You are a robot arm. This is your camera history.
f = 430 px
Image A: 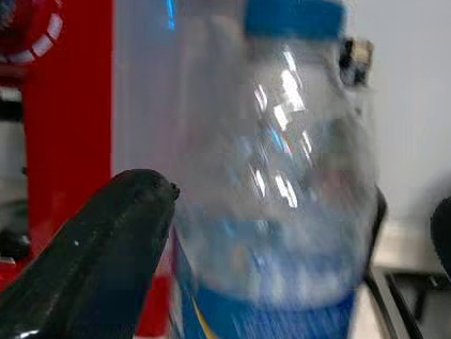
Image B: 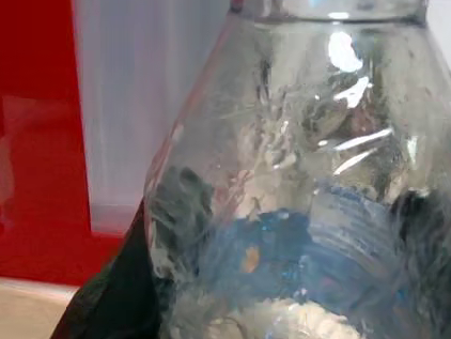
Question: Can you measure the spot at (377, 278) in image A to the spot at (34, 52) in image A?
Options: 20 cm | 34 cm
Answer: 34 cm

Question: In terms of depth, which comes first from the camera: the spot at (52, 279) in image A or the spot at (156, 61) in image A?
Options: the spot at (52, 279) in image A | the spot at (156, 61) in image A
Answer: the spot at (52, 279) in image A

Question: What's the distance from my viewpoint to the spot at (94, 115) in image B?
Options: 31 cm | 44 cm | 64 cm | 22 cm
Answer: 22 cm

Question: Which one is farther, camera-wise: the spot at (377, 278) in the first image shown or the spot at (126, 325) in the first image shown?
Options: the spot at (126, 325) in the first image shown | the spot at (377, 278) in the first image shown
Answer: the spot at (377, 278) in the first image shown

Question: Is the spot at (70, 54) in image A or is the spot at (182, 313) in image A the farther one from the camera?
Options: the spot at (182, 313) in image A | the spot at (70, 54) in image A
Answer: the spot at (70, 54) in image A

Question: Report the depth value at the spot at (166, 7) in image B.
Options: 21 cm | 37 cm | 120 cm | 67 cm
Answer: 21 cm

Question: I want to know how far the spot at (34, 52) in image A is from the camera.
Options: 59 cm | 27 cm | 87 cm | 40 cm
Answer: 27 cm

